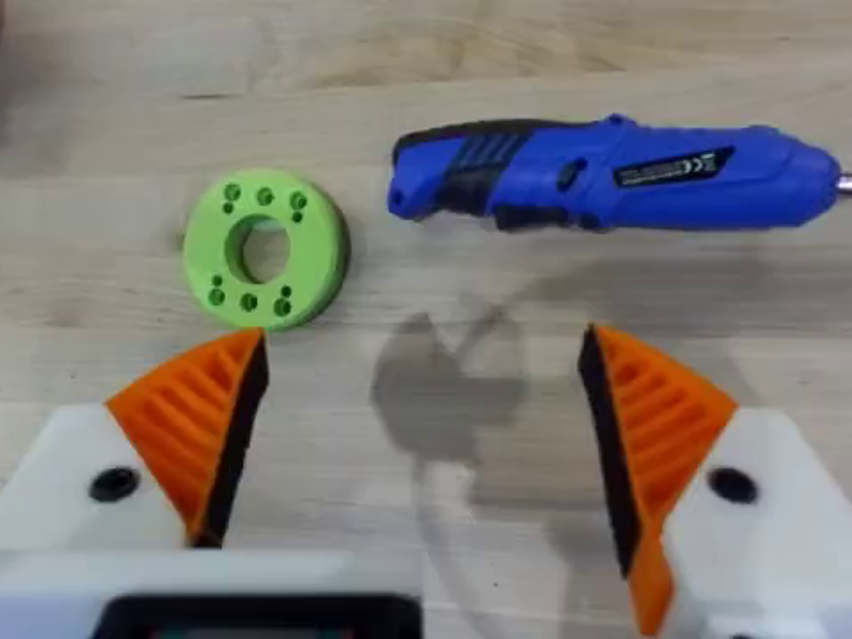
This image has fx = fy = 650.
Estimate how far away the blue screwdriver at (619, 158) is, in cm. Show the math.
True span ≈ 5.0 cm
Endpoints: (619, 116), (619, 226)
Span in the image = 226 - 116 = 110 px
Depth = focal length · true span / span in the image = 650 · 5.0 / 110 = 29.5 cm
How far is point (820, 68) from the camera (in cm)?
31.7
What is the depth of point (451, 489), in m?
0.346
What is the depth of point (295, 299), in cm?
34.4
